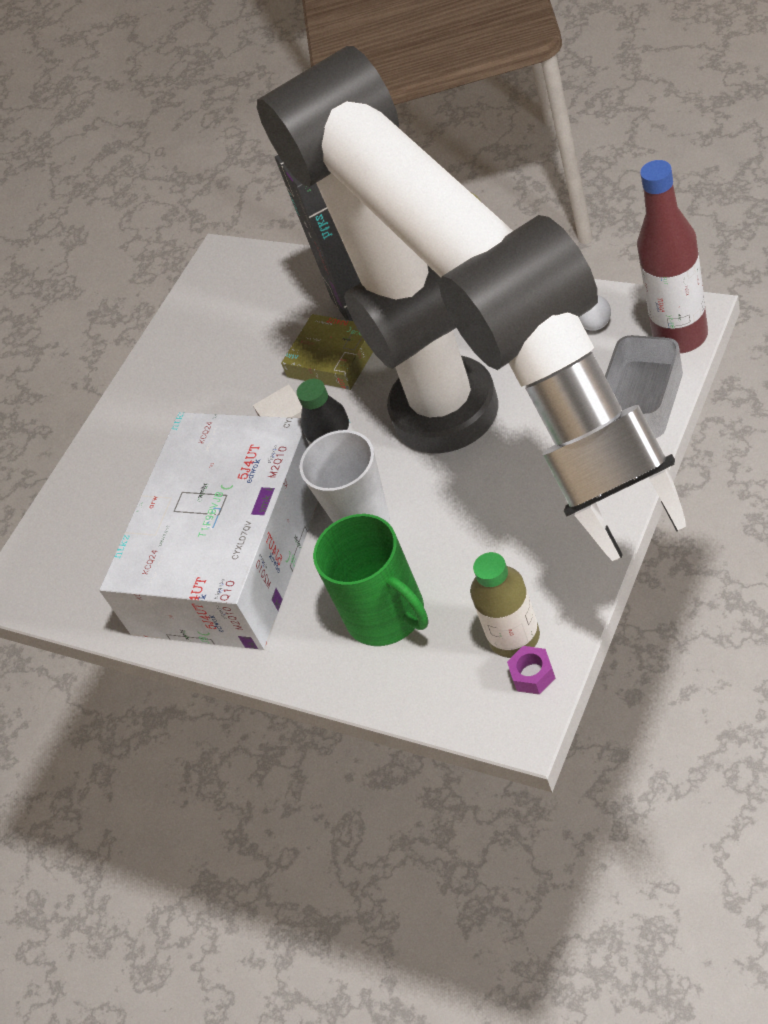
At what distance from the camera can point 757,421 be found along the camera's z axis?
2.515 m

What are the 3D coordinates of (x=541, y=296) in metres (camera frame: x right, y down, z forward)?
(0.127, -0.173, 1.196)

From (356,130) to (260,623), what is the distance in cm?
49.5

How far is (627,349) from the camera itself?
1.596 m

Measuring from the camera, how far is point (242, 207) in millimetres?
3226

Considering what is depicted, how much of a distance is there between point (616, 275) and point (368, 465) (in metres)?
1.464

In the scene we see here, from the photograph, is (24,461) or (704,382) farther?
(24,461)

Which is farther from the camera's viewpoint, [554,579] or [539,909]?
[539,909]

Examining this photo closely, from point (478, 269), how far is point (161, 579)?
0.489 meters

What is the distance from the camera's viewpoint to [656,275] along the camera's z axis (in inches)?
59.83

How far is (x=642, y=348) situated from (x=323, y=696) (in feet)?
1.663

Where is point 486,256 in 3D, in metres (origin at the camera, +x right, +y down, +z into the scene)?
(0.083, -0.208, 1.209)

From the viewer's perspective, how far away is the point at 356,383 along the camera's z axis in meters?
1.703

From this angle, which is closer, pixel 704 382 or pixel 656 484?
pixel 656 484

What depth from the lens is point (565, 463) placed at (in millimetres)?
1244

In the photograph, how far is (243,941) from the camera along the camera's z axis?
85.93 inches

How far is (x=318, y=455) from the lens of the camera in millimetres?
1523
